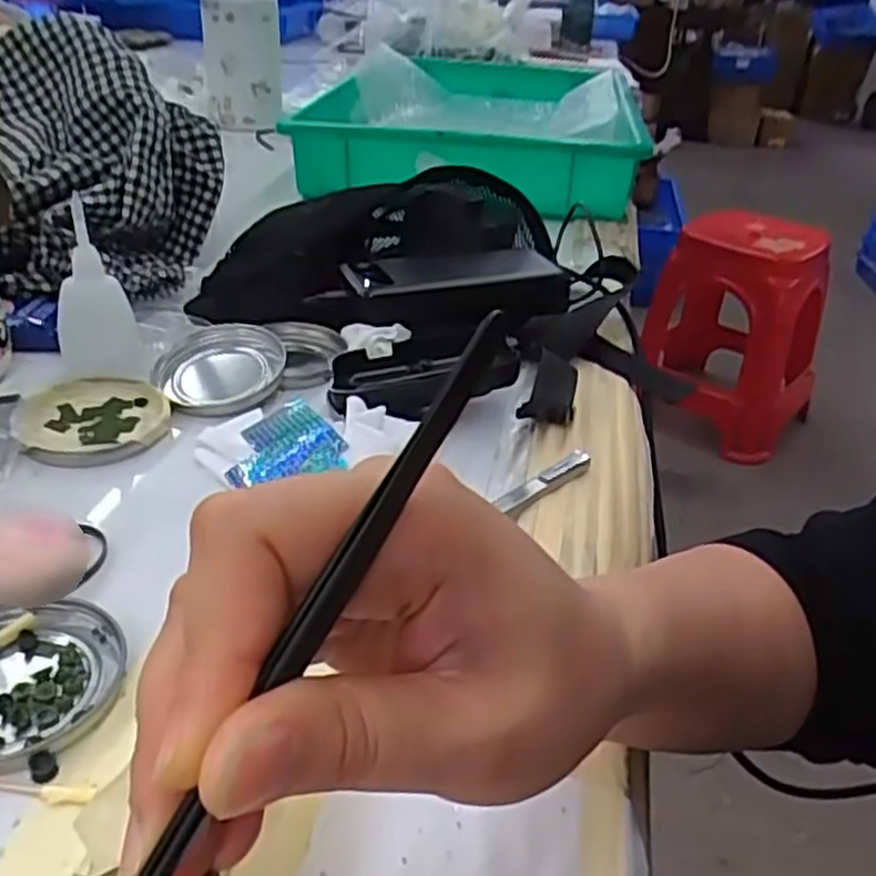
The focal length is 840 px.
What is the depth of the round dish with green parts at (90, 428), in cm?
46.6
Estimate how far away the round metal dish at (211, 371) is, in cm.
51.0
